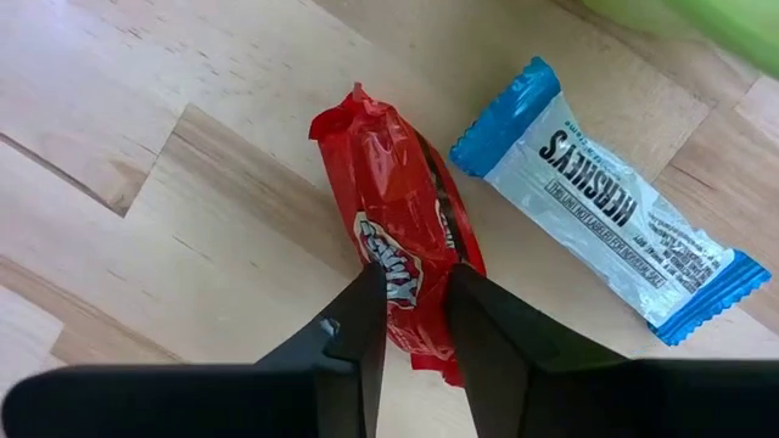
What's the left-right and up-down distance between where the gripper is pointing and the red candy near x=398, y=201, in m? Answer: left by 0.008 m / up by 0.024 m
Quick one: depth of the red candy near x=398, y=201, in m? Answer: 0.100 m
